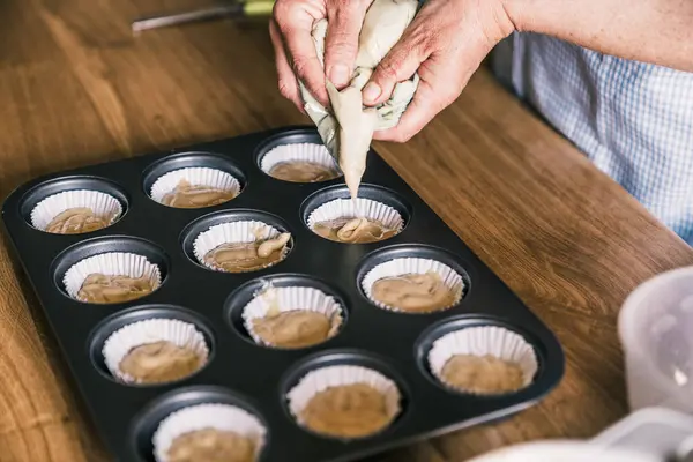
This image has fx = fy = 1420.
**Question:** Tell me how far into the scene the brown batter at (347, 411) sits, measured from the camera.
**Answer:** about 86.5 cm

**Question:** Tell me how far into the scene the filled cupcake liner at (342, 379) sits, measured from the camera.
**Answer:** about 88.4 cm

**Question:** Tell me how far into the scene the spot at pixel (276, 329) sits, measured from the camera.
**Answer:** about 93.0 cm

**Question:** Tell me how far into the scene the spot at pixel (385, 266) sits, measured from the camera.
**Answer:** about 97.4 cm

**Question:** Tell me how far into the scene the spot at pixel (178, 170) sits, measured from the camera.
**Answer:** about 107.9 cm

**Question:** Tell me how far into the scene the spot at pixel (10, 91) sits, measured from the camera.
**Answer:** about 126.6 cm

